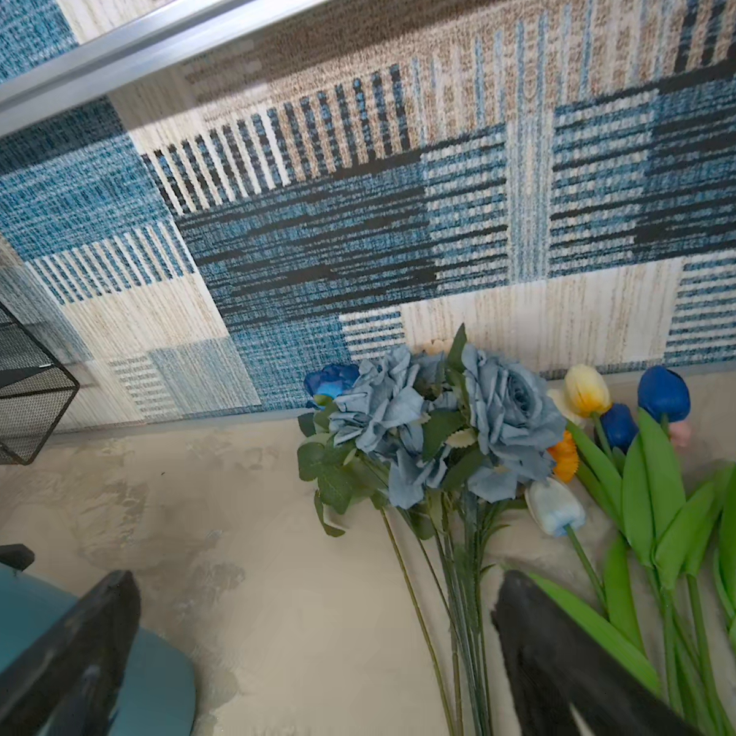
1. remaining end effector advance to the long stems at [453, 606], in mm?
The long stems at [453, 606] lies ahead of the gripper tips, along the gripper axis, by 144mm.
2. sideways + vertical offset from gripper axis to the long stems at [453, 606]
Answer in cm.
The sideways and vertical offset from the gripper's axis to the long stems at [453, 606] is 10.9cm right and 21.3cm down.
